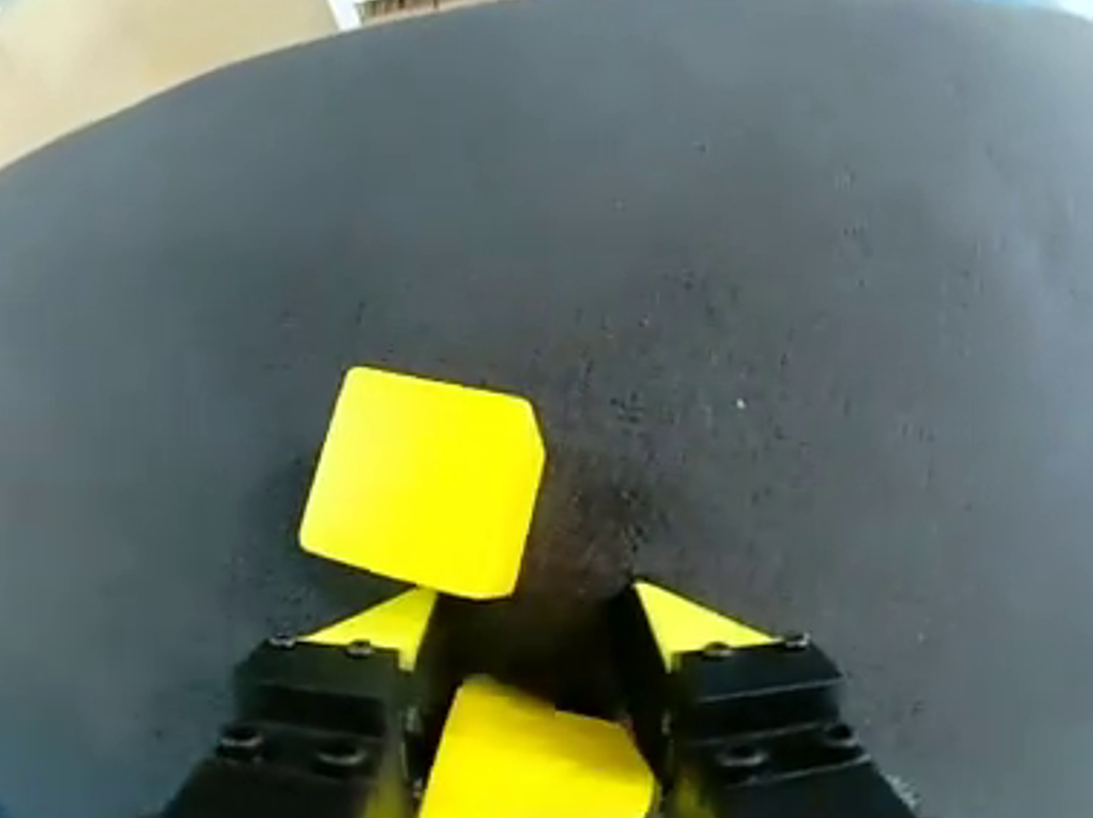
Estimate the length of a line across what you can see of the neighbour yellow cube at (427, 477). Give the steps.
Actual span ≈ 3.0 cm
Endpoints: (402, 580), (451, 384)
Span in the image = √((451 - 402)² + (580 - 384)²) = 202 px
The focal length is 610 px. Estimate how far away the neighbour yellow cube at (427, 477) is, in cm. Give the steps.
Distance = focal length × actual span / span in the image = 610 × 3.0 / 202 = 9.1 cm
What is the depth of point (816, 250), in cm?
12.7
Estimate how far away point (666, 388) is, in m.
0.118
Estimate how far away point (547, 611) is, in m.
0.105
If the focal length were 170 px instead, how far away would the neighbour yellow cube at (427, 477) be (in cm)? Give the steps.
Distance = focal length × actual span / span in the image = 170 × 3.0 / 202 = 2.5 cm
